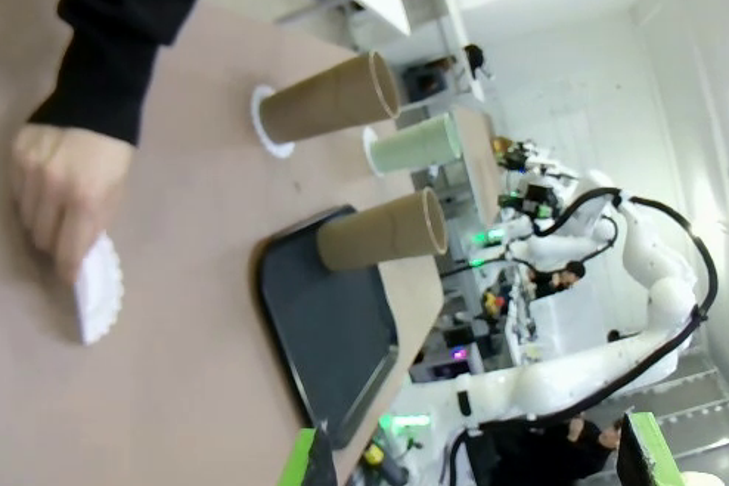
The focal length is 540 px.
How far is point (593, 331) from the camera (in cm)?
268.0
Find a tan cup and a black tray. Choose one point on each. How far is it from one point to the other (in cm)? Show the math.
Tan cup: pixel (402, 228), depth ≈ 66.3 cm
Black tray: pixel (329, 322), depth ≈ 68.7 cm
Offset in the image plane ≈ 15.5 cm
Depth offset = 68.7 − 66.3 = 2.4 cm
Distance = √(offset in the image plane² + depth offset²) = √(15.5² + 2.4²) = 15.7 cm
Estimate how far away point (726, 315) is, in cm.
429.7
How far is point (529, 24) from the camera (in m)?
4.63
